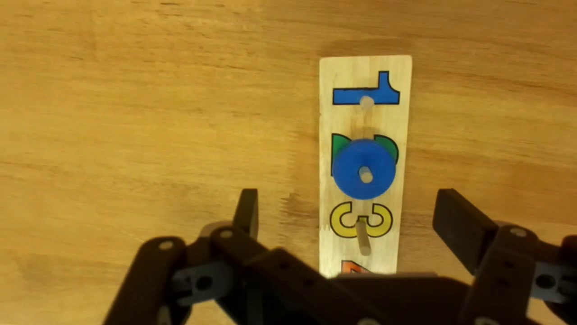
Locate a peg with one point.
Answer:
[365, 174]

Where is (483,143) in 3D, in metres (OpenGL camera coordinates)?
(0.123, 0.013, -0.209)

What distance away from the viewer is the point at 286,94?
212mm

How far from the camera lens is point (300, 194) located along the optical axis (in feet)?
0.76

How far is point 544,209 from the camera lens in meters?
0.22

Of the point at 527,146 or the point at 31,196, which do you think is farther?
the point at 31,196

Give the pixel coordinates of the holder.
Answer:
(347, 119)

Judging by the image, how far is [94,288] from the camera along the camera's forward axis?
0.27 meters

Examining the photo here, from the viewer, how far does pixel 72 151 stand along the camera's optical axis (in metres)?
0.24

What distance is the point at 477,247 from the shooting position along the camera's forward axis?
0.420 feet

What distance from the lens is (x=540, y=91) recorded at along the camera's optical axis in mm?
197

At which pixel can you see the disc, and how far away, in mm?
(347, 166), 202 mm

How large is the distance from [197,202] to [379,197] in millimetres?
129

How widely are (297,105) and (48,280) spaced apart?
0.25 m

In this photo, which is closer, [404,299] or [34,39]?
[404,299]

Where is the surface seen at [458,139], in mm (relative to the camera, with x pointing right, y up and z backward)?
(107, 16, -210)

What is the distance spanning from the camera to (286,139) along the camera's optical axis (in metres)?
0.22

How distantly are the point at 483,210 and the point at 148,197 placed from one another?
0.23 metres

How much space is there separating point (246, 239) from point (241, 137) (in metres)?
0.12
